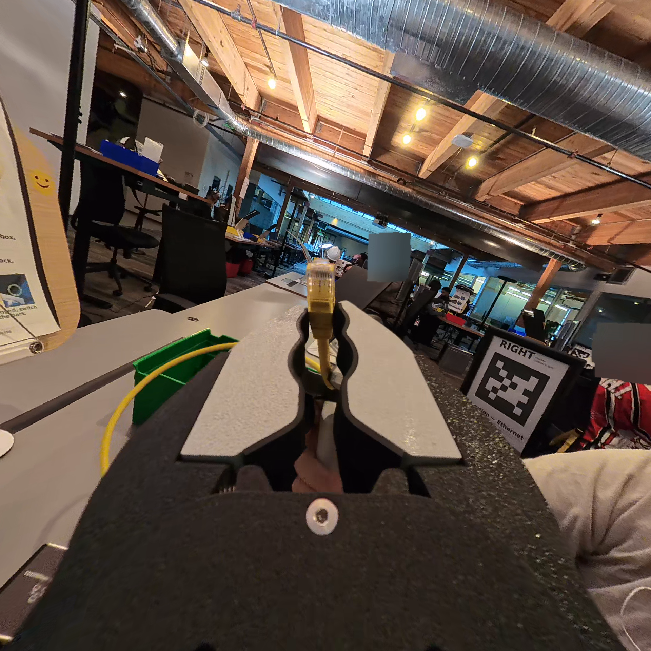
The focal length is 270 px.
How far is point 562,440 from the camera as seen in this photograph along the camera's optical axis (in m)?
1.436

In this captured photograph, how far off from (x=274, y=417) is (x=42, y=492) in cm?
38.8

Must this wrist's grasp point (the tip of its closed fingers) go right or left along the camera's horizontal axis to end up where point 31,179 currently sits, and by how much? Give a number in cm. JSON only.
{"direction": "left", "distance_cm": 31.3}

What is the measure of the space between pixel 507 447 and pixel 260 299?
1529 millimetres

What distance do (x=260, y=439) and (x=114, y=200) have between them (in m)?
3.355

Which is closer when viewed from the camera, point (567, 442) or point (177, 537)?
point (177, 537)

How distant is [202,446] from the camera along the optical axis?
6.5 cm

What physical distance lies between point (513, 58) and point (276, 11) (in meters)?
2.446

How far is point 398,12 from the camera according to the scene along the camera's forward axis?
1.783m

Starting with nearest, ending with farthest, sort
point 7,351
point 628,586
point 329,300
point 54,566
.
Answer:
1. point 329,300
2. point 54,566
3. point 7,351
4. point 628,586

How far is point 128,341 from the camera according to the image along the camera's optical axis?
2.007ft

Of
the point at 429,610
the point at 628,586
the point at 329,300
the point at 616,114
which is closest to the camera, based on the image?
the point at 429,610

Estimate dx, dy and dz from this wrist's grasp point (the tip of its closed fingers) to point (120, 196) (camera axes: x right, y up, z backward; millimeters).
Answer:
(-1948, 1218, -2453)

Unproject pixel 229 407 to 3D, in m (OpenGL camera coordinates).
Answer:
(-0.026, -0.022, -0.074)

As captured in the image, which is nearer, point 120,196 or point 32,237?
point 32,237

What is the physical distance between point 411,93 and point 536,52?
2.324 m

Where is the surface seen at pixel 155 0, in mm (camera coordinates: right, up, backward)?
(-2269, 4332, -3637)

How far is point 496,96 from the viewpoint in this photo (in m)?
2.096

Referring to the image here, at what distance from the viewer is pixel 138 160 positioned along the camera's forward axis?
1.922 m

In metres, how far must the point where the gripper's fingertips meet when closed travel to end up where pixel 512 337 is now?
0.836

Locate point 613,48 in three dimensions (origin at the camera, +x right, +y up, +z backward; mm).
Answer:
(2348, 2262, -2229)

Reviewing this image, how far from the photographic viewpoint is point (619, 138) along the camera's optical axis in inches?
82.68

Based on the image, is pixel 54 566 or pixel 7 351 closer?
pixel 54 566

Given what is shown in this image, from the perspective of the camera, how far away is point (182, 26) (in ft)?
13.477

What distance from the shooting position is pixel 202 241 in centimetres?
150.7

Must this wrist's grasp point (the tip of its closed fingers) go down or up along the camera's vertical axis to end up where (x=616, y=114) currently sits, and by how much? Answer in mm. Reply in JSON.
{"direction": "up", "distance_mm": 1463}

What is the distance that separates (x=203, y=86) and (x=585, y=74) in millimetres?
4726
